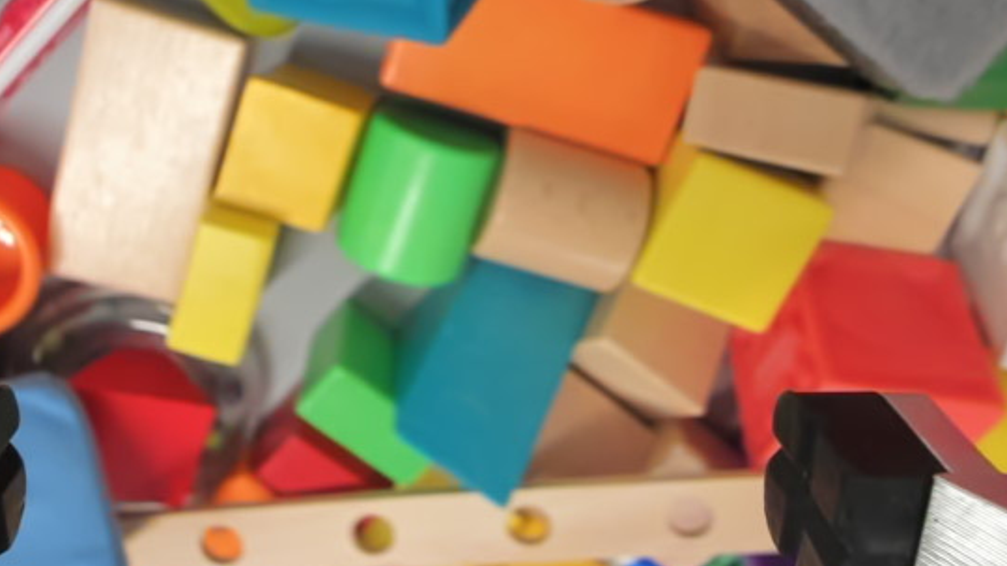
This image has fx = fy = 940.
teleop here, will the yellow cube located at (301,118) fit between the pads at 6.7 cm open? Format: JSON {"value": true}
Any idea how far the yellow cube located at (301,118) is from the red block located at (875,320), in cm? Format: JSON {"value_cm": 17.8}
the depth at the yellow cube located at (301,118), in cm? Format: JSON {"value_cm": 27.3}
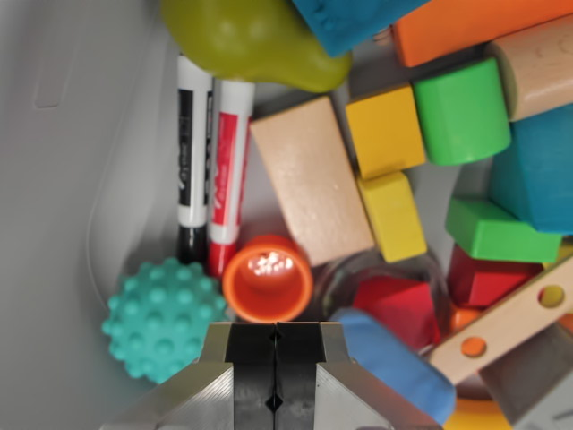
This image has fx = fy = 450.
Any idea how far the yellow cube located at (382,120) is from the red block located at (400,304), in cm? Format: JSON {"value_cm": 10.2}
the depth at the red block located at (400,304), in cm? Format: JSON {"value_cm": 25.5}
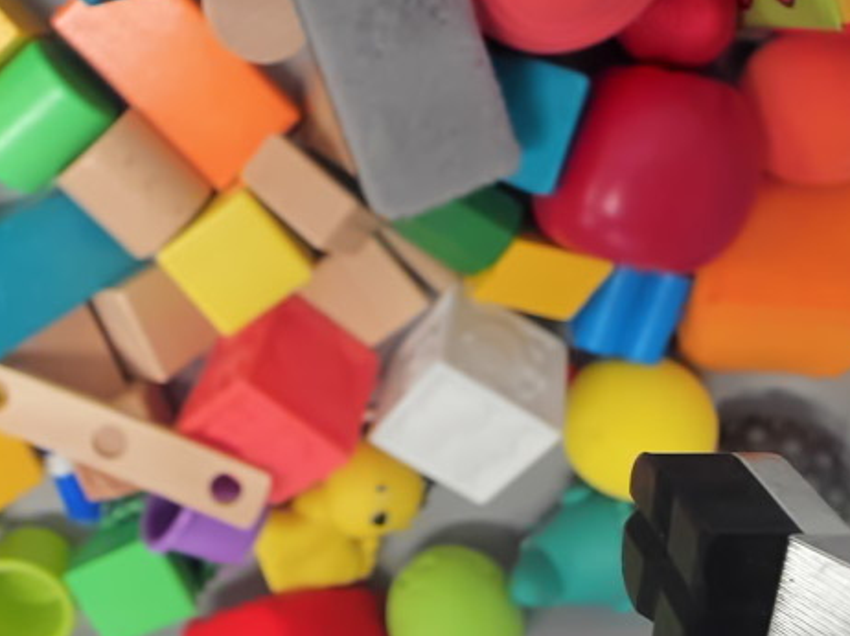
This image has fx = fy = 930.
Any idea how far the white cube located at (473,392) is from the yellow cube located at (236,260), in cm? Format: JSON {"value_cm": 10.3}
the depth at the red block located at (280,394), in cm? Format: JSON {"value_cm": 35.1}
